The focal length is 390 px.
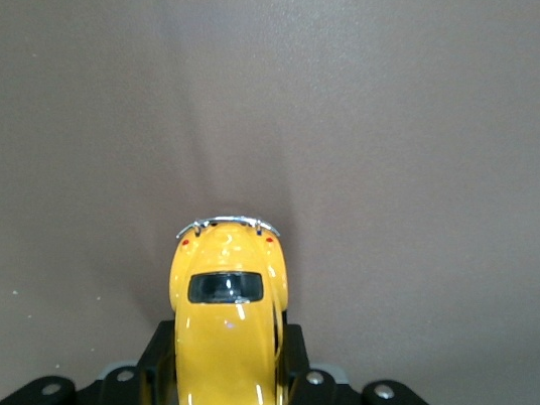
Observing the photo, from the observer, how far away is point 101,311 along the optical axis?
0.536ft

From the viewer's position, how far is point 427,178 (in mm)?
168

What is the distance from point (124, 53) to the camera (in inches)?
6.28

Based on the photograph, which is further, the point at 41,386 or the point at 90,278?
the point at 90,278

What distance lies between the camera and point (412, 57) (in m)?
0.17

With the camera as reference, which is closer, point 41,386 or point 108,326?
point 41,386

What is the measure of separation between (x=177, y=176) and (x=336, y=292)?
3.30 inches

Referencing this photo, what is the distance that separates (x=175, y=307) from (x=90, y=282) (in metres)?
0.04

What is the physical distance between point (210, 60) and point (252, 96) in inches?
0.90

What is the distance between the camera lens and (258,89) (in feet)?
0.53

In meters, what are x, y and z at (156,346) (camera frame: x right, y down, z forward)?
(-0.040, 0.051, 0.136)

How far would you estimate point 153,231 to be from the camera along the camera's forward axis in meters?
0.16

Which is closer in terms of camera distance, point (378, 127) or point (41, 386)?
point (41, 386)

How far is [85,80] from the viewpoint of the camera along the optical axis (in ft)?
0.52

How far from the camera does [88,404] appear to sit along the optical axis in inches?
4.27

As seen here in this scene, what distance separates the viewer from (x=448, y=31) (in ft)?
0.54

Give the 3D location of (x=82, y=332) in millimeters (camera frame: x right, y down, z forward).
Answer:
(-80, 56, 163)

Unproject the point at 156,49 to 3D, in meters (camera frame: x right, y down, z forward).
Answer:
(-0.047, -0.063, 0.160)

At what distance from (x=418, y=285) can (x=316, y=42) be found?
0.368ft

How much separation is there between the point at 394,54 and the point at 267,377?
13.7 centimetres

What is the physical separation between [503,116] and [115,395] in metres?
0.18
